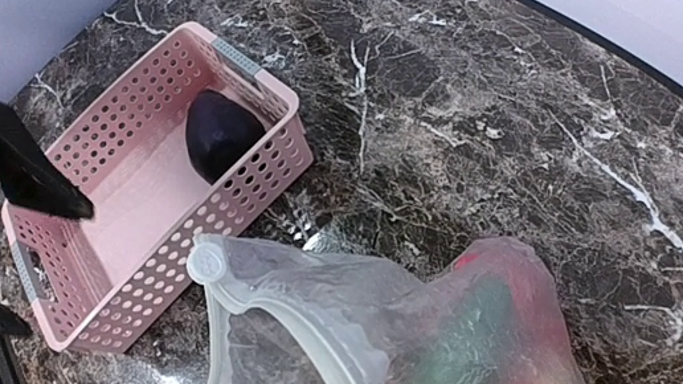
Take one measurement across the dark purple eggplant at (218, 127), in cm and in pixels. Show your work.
Actual size ≈ 6.4 cm
Edge pixels: (189, 157), (240, 106)
Apparent size = √((240 - 189)² + (157 - 106)²) = 72 px
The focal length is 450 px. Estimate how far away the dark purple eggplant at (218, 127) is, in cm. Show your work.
Distance = focal length · actual size / apparent size = 450 · 6.4 / 72 = 40.0 cm
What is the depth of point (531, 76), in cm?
42.4
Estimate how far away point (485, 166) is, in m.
0.39
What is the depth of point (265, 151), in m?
0.35
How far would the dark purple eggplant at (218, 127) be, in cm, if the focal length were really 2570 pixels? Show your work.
Distance = focal length · actual size / apparent size = 2570 · 6.4 / 72 = 228.4 cm
